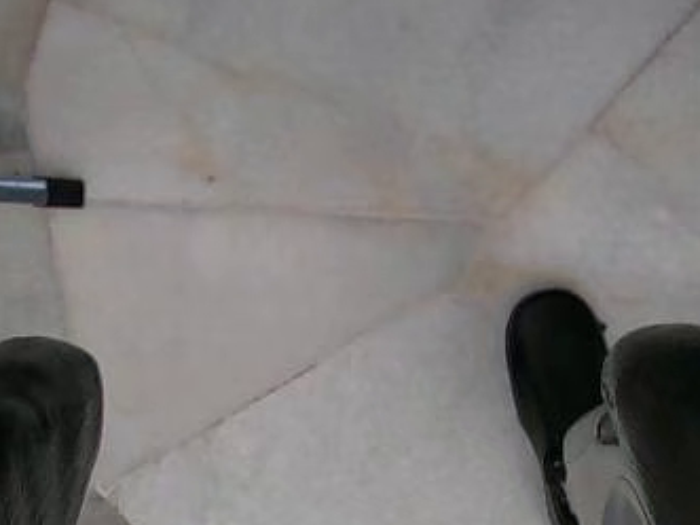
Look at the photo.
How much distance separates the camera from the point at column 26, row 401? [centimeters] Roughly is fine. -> around 8 centimeters
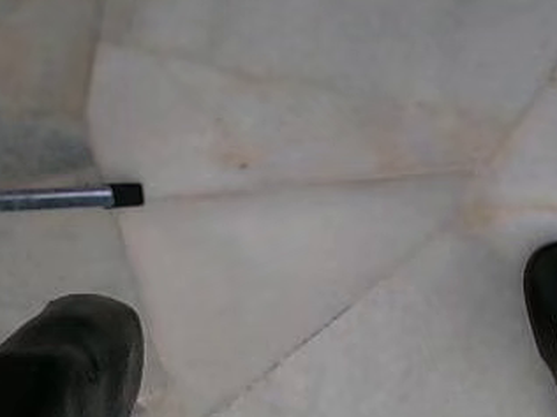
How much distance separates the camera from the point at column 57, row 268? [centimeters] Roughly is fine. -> around 73 centimeters
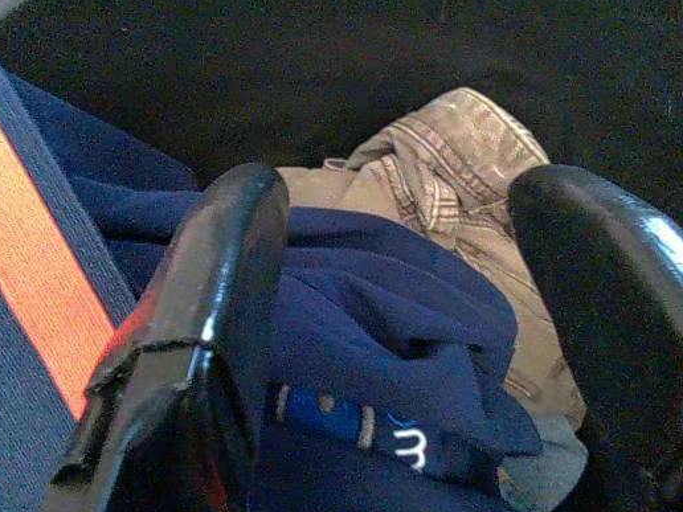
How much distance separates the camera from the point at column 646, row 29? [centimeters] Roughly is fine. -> around 20 centimeters
